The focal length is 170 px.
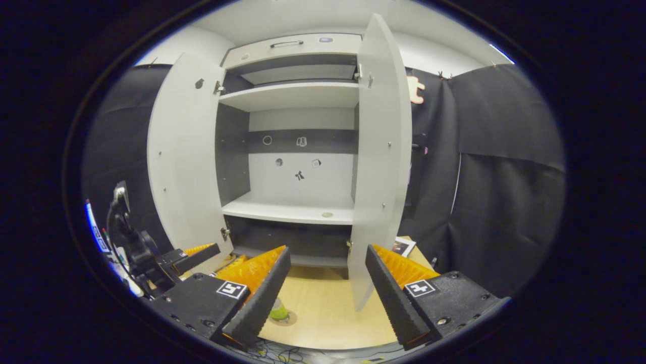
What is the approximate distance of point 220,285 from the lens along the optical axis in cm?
6.0

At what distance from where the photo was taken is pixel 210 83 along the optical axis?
12.38 inches

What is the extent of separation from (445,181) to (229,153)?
1234 mm

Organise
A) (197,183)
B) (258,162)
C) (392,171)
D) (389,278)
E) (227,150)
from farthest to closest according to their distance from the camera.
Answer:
1. (258,162)
2. (227,150)
3. (197,183)
4. (392,171)
5. (389,278)

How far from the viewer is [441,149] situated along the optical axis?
81.8 centimetres

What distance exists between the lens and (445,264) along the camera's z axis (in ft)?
2.894

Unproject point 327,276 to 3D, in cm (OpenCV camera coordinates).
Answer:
(1.5, 43.7, 58.8)

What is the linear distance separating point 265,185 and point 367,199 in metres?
0.546

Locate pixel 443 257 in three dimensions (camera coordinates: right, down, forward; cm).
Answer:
(98.2, 66.3, 92.1)

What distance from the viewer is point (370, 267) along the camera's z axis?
0.124 meters

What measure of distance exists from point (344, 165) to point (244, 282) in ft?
2.151

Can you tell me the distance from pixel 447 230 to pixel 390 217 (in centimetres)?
118.2

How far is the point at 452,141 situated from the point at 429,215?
0.602 meters

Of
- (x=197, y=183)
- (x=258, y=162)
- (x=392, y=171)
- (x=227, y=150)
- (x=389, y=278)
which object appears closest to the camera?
(x=389, y=278)

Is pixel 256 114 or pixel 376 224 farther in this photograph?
pixel 256 114

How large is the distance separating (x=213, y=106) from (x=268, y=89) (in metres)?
0.202

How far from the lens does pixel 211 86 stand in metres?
0.325

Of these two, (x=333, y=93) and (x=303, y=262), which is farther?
(x=303, y=262)

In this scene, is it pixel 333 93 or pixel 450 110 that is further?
pixel 450 110

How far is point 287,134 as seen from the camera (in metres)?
0.661

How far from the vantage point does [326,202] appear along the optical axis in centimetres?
64.1

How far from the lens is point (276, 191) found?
2.439 feet

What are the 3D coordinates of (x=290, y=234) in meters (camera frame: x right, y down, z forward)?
(-0.161, 0.265, 0.739)
